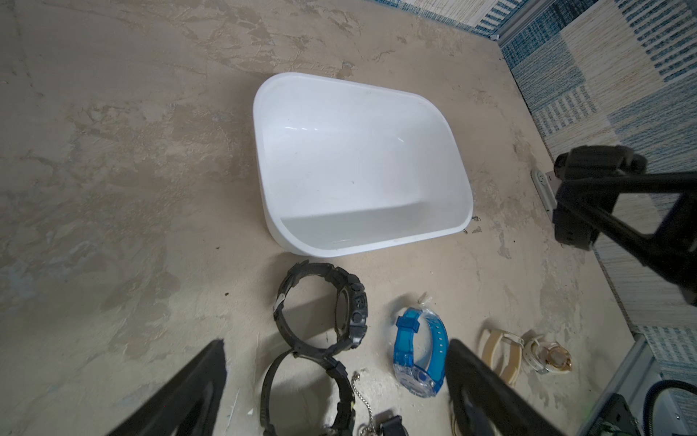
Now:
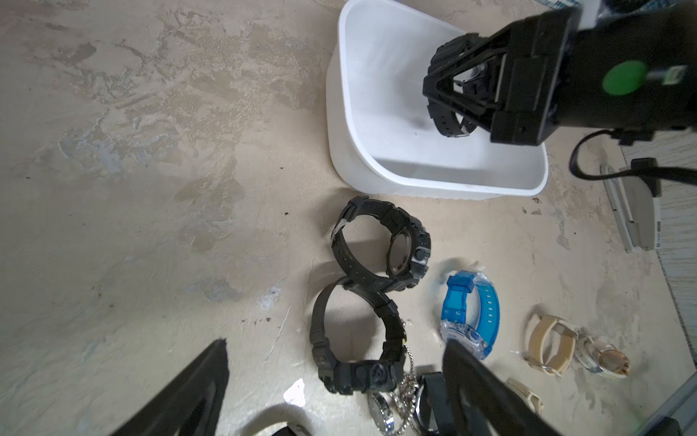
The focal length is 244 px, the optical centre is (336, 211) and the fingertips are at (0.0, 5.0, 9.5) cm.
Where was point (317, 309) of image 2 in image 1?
[264, 390]
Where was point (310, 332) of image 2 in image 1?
[260, 414]
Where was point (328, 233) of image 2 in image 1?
[273, 303]
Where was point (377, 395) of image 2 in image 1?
out of view
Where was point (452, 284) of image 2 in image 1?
[400, 326]
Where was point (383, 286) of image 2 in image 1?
[329, 352]
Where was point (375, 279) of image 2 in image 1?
[316, 351]
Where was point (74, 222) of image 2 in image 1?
out of view
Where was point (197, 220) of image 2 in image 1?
[128, 326]
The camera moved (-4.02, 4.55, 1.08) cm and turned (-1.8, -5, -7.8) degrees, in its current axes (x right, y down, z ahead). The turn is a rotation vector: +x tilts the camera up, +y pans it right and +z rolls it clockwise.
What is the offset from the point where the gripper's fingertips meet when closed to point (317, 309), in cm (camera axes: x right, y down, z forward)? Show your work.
Same point in image 1: (264, 390)
Lens distortion: small, but non-square pixels can throw off triangulation
Estimated depth ≈ 18.6 cm
Right of the camera ≈ -1.5 cm
Down from the camera ≈ 7.0 cm
From the fingertips = (right, down, depth) - fingertips = (-1.5, 7.0, 18.6) - (0.0, 5.0, 9.5) = (-1.5, 2.0, 9.1) cm
Would the fingertips close on that exact spot? no
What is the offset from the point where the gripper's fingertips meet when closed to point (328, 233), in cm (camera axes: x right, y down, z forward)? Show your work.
Same point in image 1: (273, 303)
Lens distortion: small, but non-square pixels can throw off triangulation
Estimated depth ≈ 21.7 cm
Right of the camera = (x - centre x) × depth / focal length = (328 - 336) × 21.7 / 244 = -0.7 cm
Down from the camera = (y - centre y) × depth / focal length = (233 - 211) × 21.7 / 244 = 2.0 cm
From the fingertips = (right, down, depth) - fingertips = (-0.7, 2.0, 21.7) - (0.0, 5.0, 9.5) = (-0.7, -3.0, 12.2) cm
Would the fingertips close on that exact spot? no
